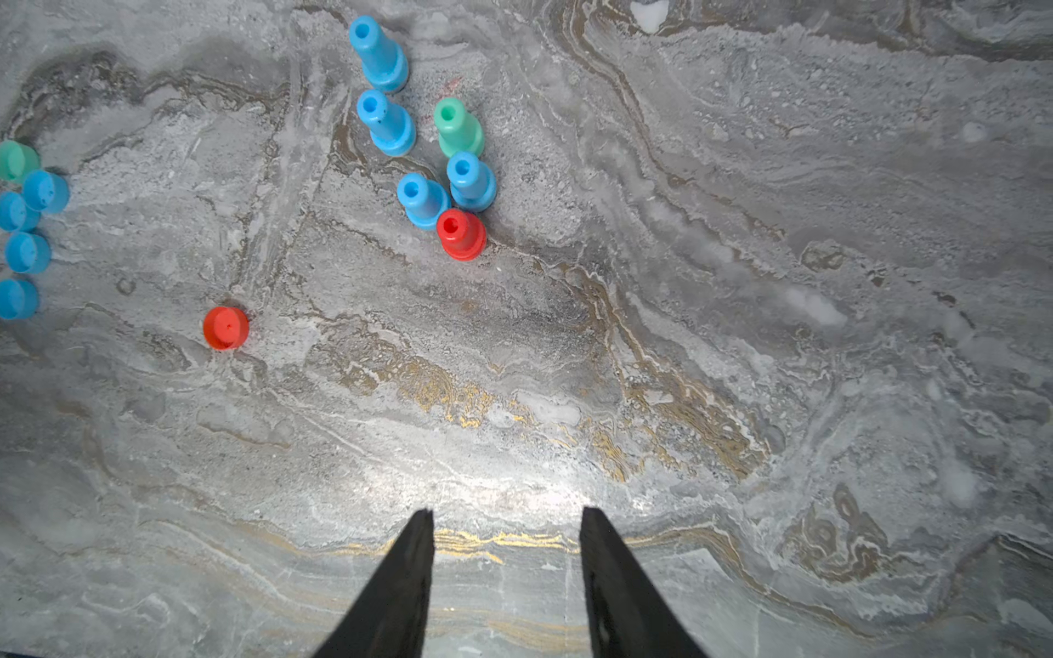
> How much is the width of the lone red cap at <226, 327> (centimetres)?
I'd estimate 3.1 cm.
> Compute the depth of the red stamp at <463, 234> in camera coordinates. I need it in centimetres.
About 19.0 cm from the camera.
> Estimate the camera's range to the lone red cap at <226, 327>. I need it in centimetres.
Depth: 24.0 cm.
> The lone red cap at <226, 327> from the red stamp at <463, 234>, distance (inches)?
It's about 6.9 in.
